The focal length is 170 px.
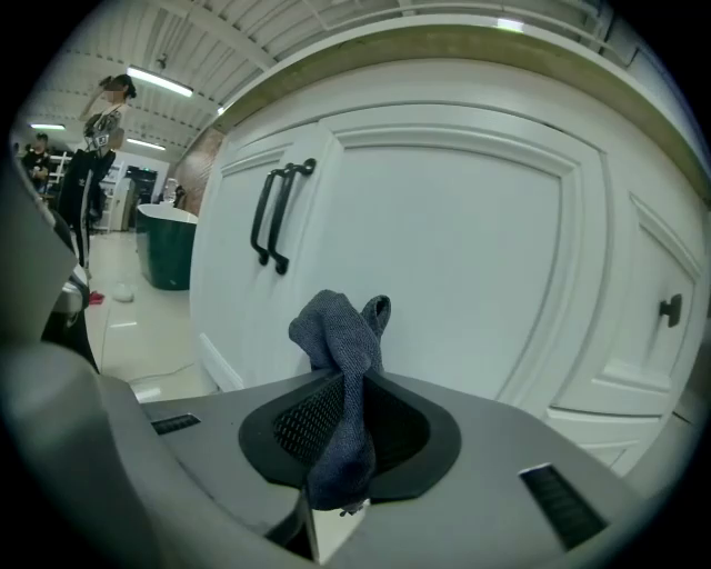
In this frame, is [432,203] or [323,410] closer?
[323,410]

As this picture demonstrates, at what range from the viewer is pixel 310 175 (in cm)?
16.0

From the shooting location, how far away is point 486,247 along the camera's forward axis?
10.3cm

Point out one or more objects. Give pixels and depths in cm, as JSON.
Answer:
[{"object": "door panel", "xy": [468, 257], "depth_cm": 10.9}, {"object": "cloth", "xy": [340, 332], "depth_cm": 10.1}]

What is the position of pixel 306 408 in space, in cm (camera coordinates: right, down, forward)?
(-2.2, 5.7, 6.5)

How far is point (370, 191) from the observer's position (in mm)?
140

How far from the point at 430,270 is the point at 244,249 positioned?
250 millimetres

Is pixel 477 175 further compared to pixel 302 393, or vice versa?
pixel 477 175

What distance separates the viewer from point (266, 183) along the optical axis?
0.527 ft

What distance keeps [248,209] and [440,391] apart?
31.0 cm

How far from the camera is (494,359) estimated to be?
3.97 inches

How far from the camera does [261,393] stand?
0.215 feet

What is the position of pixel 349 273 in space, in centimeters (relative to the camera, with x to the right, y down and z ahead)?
(-0.5, -0.8, 15.3)

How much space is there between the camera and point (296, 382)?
0.081m

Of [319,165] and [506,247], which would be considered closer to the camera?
[506,247]

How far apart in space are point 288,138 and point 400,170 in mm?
180

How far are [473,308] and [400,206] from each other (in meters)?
0.099

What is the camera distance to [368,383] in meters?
0.091
